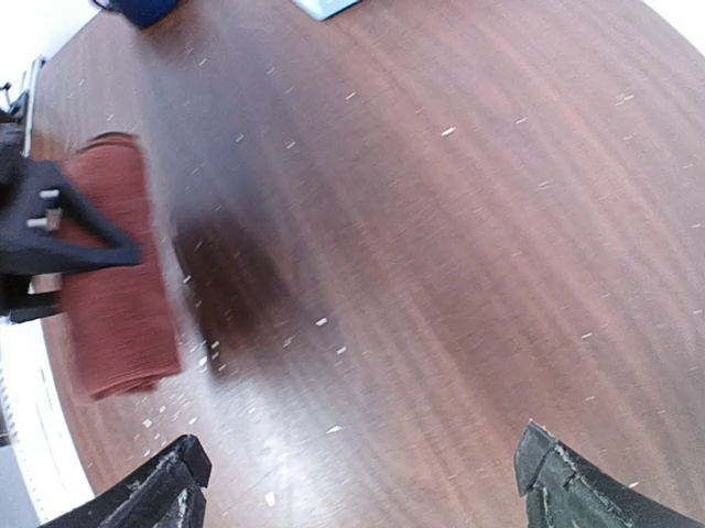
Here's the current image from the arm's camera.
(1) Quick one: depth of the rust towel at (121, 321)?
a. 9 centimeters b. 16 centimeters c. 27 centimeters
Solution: b.
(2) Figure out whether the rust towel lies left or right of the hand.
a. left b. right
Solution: a.
